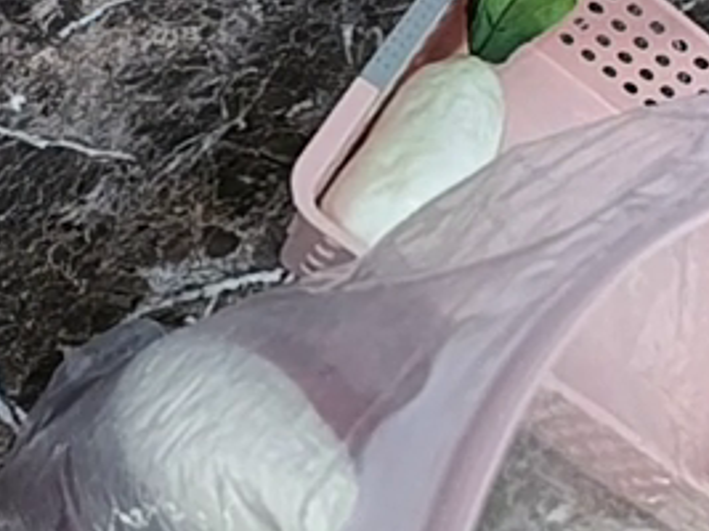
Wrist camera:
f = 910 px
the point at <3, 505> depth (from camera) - 343 millimetres
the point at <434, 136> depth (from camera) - 396 millimetres
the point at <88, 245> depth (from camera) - 394 millimetres
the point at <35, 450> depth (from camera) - 344 millimetres
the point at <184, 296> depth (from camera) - 400 millimetres
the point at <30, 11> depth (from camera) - 417 millimetres
